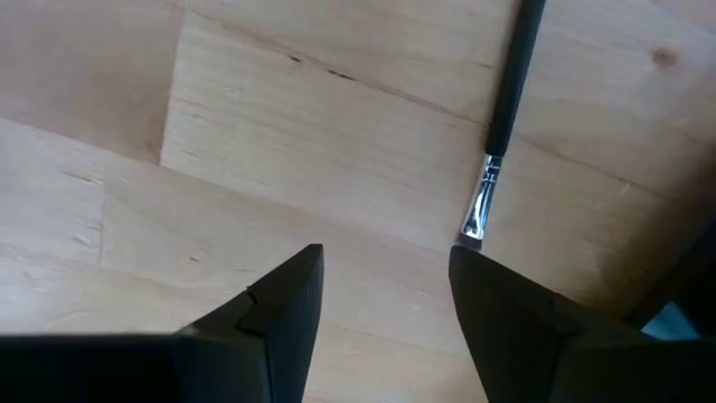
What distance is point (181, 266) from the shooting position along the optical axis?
13.3 cm

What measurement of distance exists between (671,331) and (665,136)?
7.1cm

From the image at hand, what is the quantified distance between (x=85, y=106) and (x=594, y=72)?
0.498 feet

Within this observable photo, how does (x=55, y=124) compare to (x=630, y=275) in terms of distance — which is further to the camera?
(x=630, y=275)

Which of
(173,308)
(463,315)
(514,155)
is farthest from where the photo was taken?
(173,308)

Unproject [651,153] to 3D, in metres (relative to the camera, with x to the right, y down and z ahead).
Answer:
(0.098, -0.015, 0.120)

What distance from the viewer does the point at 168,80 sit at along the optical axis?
0.10 metres

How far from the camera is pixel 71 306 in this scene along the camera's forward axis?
0.14m

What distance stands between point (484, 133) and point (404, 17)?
0.142 ft

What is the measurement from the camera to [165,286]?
137 millimetres

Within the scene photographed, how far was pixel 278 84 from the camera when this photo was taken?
106 millimetres

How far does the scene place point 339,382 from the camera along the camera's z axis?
0.540ft

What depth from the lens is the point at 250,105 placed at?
0.357 ft

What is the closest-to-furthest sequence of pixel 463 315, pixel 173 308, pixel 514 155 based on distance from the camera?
pixel 463 315 < pixel 514 155 < pixel 173 308

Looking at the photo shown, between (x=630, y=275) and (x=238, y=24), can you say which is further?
(x=630, y=275)

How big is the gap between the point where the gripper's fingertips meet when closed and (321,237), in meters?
0.03

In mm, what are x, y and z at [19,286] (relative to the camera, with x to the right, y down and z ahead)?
(-126, 32, 135)

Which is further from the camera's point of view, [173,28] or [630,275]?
[630,275]

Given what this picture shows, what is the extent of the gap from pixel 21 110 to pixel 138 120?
1.31 inches

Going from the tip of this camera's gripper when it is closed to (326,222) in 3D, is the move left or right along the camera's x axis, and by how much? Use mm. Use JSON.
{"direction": "left", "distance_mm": 21}

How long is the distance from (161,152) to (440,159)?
0.09m

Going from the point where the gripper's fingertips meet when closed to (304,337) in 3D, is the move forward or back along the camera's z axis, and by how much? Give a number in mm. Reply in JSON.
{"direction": "back", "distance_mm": 26}

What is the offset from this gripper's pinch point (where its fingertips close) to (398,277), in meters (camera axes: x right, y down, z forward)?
(0.006, 0.011, 0.030)

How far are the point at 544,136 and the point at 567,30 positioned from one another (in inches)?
1.21

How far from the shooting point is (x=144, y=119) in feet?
0.36

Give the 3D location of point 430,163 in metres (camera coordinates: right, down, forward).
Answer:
(0.024, -0.012, 0.119)

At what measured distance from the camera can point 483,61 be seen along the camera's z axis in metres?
0.10
